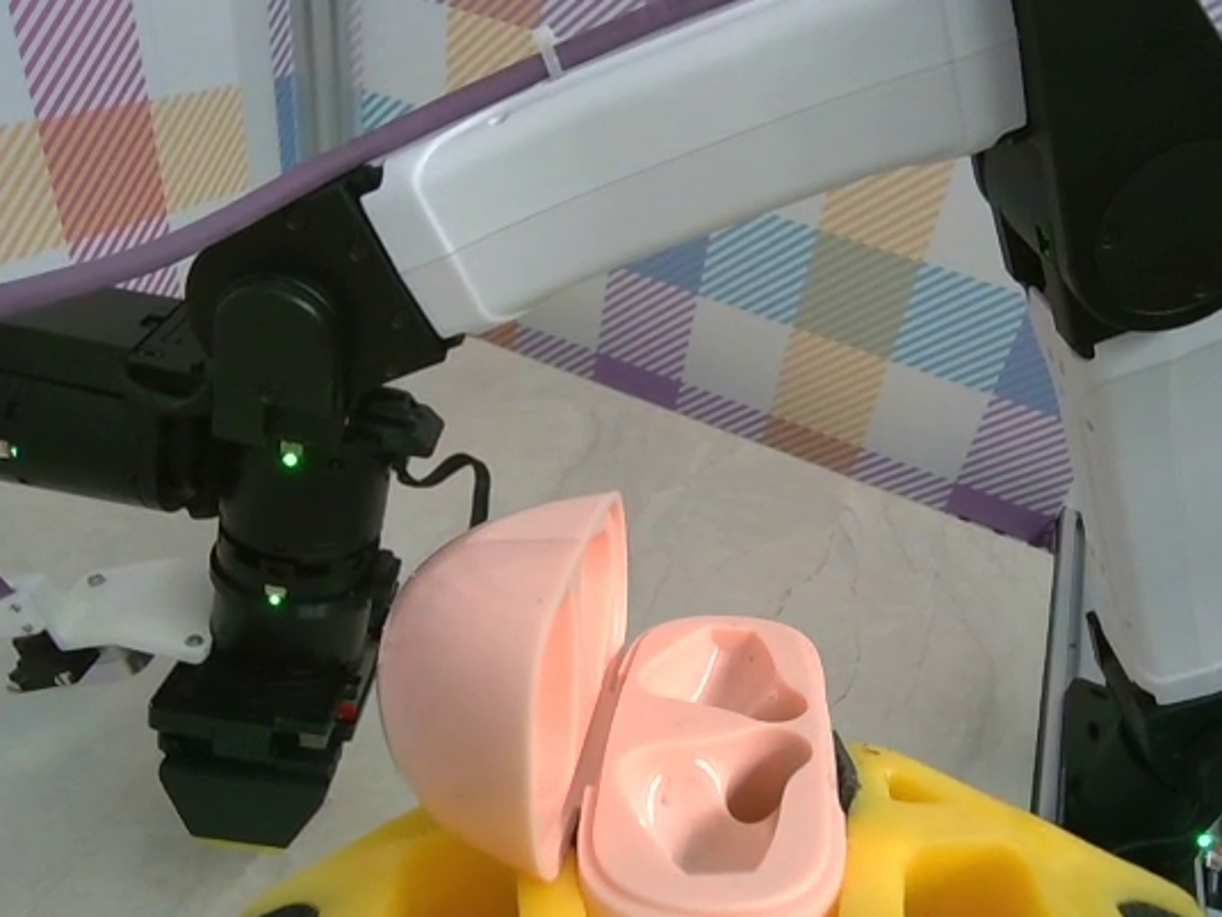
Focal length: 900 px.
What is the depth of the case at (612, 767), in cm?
7.3
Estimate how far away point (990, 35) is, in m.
0.226
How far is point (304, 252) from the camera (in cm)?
24.9
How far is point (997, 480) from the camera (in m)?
0.766
